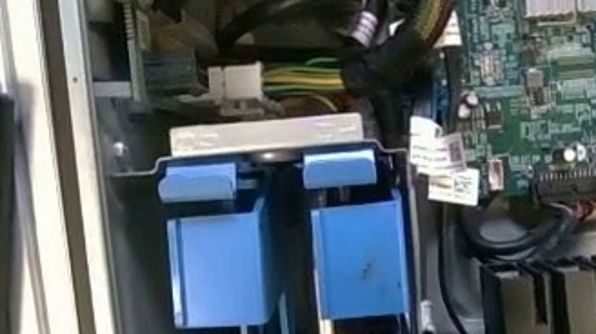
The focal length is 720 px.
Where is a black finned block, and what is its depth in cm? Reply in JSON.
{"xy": [518, 309], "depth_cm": 23.2}
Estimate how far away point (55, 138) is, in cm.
32.8
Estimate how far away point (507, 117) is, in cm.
30.1
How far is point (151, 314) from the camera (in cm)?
17.8
